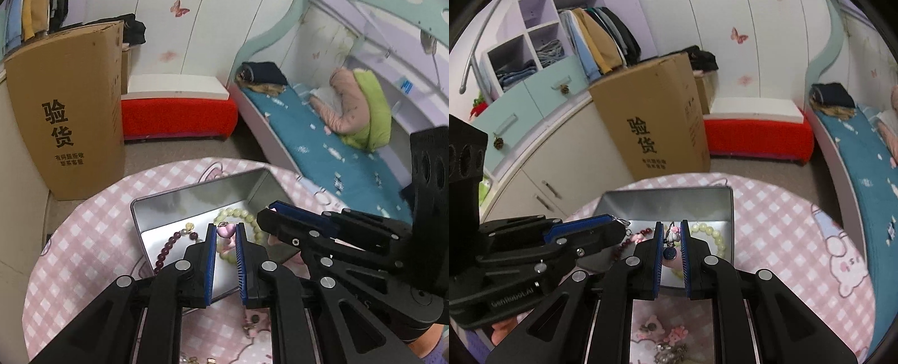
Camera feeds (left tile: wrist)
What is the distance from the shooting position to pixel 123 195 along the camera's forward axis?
0.210 meters

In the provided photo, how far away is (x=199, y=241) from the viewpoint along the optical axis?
200 mm

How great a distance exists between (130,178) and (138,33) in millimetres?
1018

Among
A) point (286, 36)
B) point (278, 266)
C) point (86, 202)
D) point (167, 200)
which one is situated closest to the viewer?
point (278, 266)

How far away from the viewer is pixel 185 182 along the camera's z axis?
24.7 centimetres

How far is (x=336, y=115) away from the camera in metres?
1.174

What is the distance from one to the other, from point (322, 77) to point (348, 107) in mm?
708

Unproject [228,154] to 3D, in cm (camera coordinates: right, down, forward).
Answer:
(3.1, -19.9, 137.6)

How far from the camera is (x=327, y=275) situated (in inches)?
3.05

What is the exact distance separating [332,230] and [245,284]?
0.086 m

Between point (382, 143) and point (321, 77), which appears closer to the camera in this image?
point (382, 143)

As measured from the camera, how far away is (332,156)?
988 mm

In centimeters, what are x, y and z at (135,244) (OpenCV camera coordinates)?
(-9.5, 6.6, 18.0)

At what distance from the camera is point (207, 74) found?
4.238 ft

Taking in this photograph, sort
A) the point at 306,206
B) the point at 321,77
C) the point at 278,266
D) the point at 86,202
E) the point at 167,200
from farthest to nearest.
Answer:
the point at 321,77 > the point at 306,206 > the point at 86,202 > the point at 167,200 > the point at 278,266

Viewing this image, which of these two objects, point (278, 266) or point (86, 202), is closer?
point (278, 266)

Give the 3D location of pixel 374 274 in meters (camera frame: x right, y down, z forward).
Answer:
(0.079, 0.049, 0.070)

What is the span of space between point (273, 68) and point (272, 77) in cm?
9.4

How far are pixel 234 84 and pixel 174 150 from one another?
669mm

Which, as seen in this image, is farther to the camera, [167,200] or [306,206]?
[306,206]

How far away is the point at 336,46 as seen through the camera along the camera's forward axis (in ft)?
4.090

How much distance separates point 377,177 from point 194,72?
1.531 meters

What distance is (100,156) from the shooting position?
708 mm
